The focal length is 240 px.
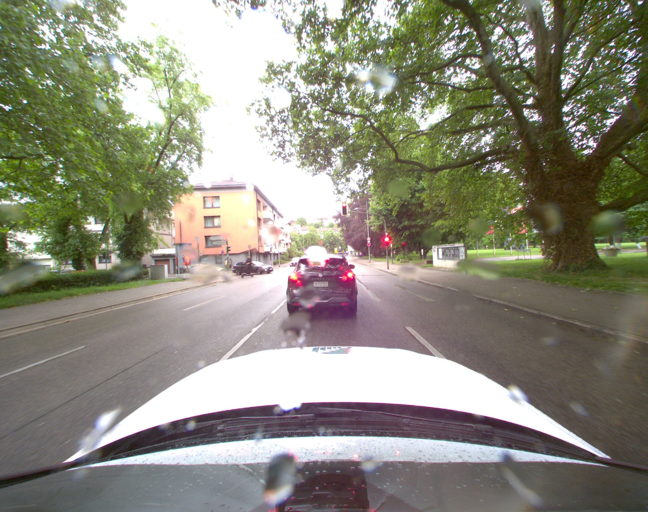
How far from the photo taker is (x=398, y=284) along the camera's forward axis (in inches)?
491

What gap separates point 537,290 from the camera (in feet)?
26.6

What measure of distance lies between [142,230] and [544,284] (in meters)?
23.2

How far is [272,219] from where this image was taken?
43.1 metres

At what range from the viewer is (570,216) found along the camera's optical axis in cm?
974

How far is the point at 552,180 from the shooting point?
9.66m

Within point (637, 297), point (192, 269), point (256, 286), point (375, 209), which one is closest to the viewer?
point (637, 297)

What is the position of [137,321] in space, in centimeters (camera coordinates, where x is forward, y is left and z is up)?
(662, 522, -179)

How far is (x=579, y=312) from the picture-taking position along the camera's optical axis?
538 cm

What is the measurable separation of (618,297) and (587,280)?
235cm

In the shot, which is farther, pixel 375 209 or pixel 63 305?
pixel 375 209

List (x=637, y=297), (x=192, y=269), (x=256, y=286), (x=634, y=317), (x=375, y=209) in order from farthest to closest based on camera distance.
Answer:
(x=375, y=209)
(x=192, y=269)
(x=256, y=286)
(x=637, y=297)
(x=634, y=317)

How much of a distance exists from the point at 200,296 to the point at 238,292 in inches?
63.2

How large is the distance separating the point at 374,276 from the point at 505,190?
45.3ft

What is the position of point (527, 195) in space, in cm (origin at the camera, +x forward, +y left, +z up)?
(954, -782, 231)

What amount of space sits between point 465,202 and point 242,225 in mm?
27812

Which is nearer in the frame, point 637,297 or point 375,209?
point 637,297

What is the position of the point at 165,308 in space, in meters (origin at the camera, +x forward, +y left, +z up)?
(8.41, 5.65, -1.85)

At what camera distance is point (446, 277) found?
1316 cm

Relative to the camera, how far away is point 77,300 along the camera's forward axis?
1012 cm

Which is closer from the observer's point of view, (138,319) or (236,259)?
(138,319)

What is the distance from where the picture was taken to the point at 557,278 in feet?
29.3

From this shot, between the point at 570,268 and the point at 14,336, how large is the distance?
711 inches
